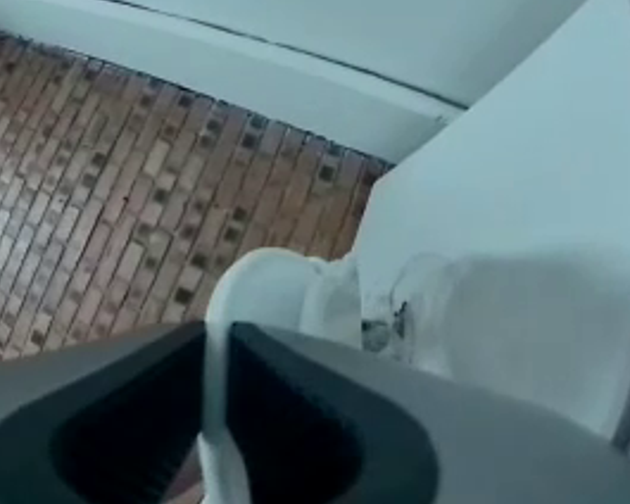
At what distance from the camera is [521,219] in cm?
32.5

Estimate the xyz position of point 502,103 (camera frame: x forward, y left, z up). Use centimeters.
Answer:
(40.7, -23.7, 16.6)

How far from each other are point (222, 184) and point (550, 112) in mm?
868

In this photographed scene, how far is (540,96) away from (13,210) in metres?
1.365

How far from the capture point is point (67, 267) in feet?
3.144

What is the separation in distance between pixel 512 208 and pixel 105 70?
1.222 metres

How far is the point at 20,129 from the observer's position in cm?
92.3

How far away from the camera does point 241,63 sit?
71.6 cm

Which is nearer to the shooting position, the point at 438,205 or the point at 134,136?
the point at 438,205

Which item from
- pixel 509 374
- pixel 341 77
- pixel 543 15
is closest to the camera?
pixel 509 374

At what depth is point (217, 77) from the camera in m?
0.840

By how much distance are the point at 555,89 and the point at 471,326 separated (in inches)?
9.25

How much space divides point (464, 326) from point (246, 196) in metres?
0.778

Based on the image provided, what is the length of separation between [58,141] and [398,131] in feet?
3.461

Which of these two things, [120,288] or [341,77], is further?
[120,288]

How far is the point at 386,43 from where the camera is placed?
1.712 ft

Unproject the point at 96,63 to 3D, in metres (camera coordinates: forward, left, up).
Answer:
(0.955, 0.743, 0.629)

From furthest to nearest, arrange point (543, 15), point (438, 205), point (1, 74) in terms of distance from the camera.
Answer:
point (1, 74) → point (438, 205) → point (543, 15)

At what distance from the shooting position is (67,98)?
94.5 centimetres

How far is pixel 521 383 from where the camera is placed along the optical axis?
26.0 cm

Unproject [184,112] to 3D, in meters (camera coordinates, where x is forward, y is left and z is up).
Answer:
(0.998, 0.399, 0.424)

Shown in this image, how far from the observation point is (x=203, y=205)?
3.313 feet
